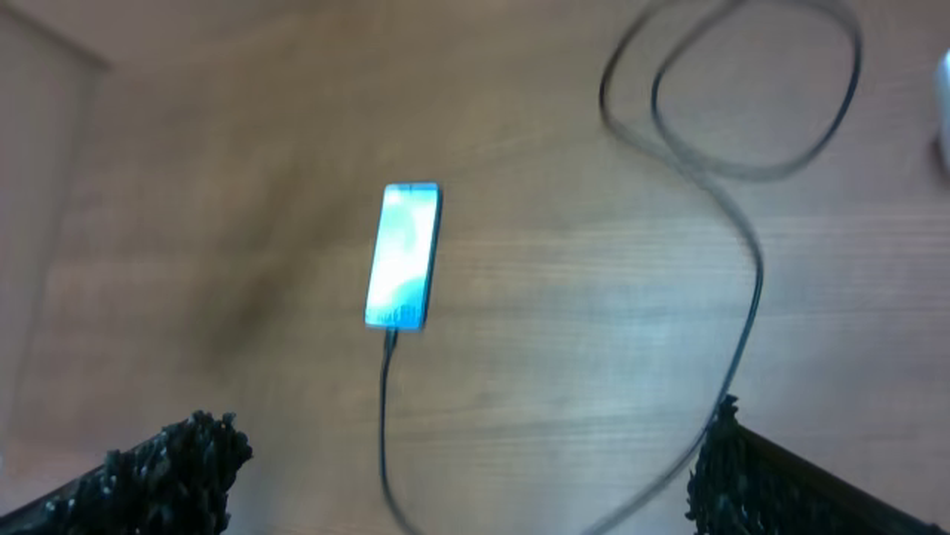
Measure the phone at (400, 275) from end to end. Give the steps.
Real size ≈ 16.3 cm
Endpoints: (393, 326), (413, 184)
Size in pixels = √((413 − 393)² + (326 − 184)²) = 143 px
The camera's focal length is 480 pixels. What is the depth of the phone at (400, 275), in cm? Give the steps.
Distance = focal length × real size / size in pixels = 480 × 16.3 / 143 = 54.7 cm
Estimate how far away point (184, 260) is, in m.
0.699
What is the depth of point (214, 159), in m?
0.723
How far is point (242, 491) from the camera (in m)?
0.565
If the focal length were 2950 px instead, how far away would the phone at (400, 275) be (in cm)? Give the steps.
Distance = focal length × real size / size in pixels = 2950 × 16.3 / 143 = 336.3 cm
